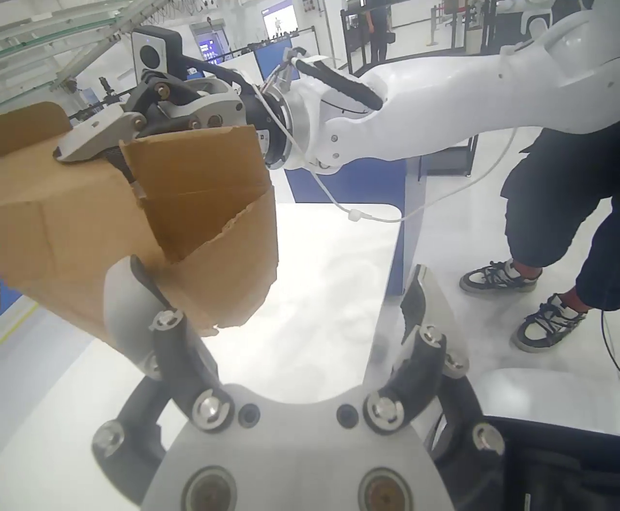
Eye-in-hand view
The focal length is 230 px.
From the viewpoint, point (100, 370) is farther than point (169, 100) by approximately 298 millimeters.
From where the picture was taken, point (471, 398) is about 72 millimeters away.
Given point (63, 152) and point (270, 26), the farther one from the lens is point (270, 26).
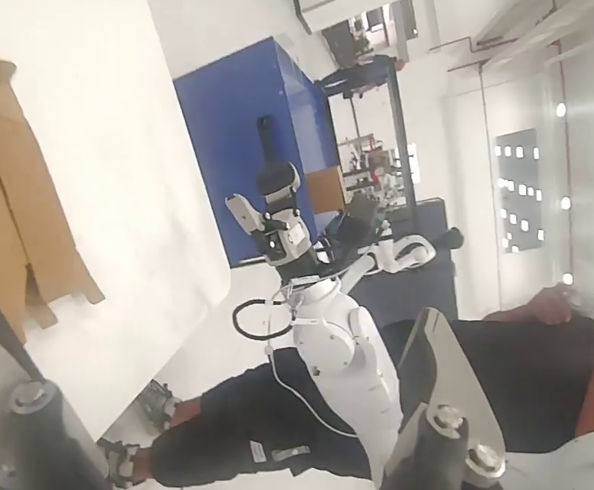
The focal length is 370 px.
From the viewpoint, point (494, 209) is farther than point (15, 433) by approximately 6689 millimeters.
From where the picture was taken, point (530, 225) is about 6632 millimeters away.
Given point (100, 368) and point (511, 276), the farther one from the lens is point (511, 276).
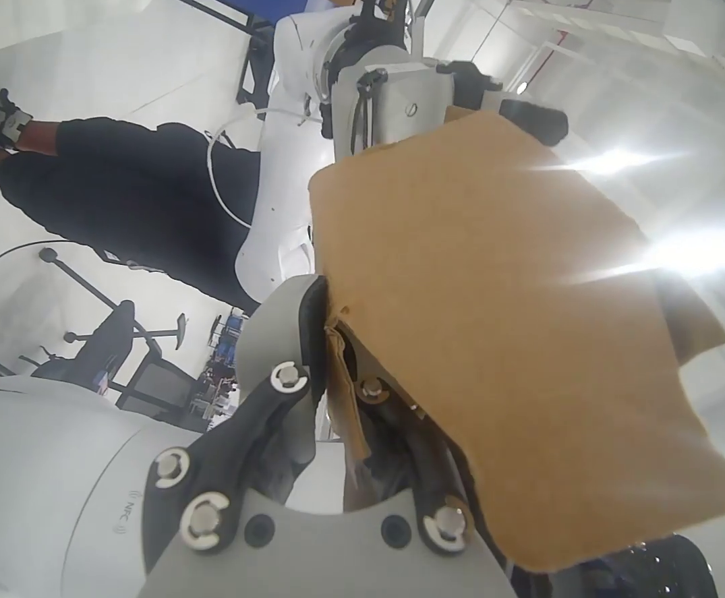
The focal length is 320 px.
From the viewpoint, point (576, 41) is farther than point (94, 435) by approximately 5266 millimeters.
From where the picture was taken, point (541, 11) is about 5515 millimeters away.
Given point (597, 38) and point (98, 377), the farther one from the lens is point (597, 38).
